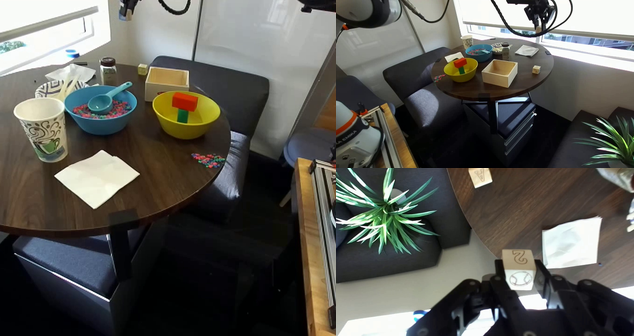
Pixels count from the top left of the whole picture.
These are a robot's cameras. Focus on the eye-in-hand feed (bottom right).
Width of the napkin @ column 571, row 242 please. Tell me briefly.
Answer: Around 5.0 inches, I'd say.
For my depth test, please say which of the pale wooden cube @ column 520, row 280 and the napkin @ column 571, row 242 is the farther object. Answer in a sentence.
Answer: I think the napkin.
